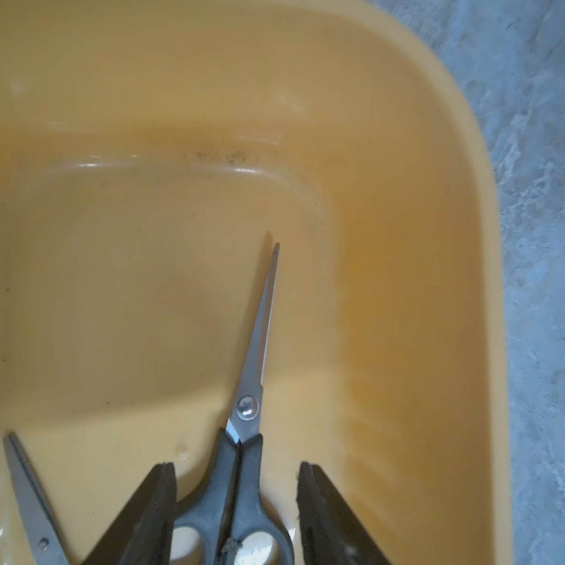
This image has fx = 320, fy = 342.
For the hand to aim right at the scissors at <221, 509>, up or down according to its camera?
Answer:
down
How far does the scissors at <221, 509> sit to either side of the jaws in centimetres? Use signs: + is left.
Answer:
0.8
